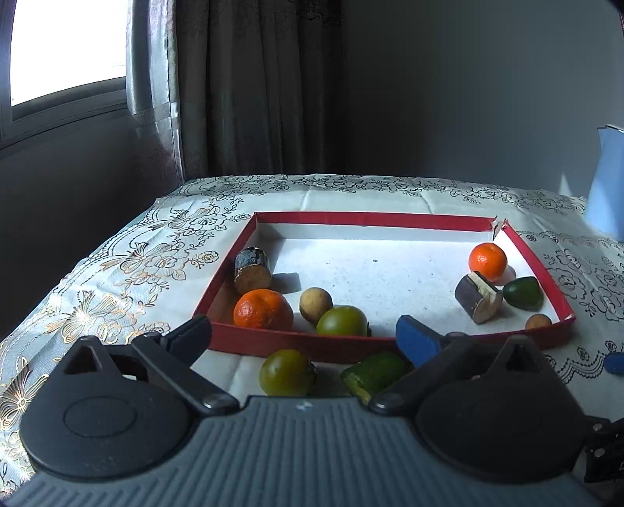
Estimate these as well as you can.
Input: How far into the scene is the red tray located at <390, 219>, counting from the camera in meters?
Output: about 0.329 meters
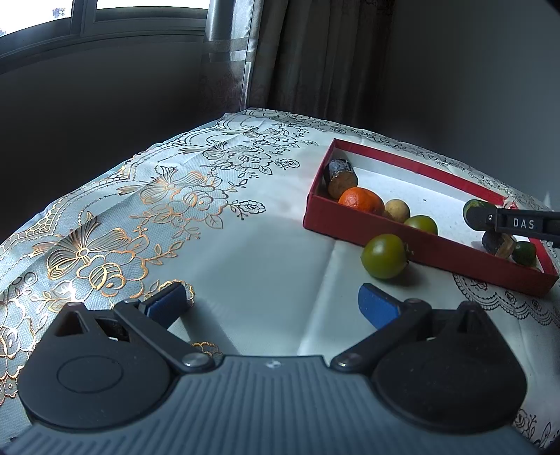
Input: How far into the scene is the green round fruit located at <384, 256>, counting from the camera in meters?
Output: about 0.171 meters
